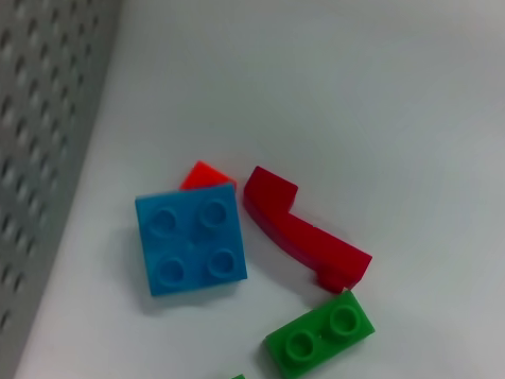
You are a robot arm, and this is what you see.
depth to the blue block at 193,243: 19.8 cm
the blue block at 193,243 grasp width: 3.0 cm
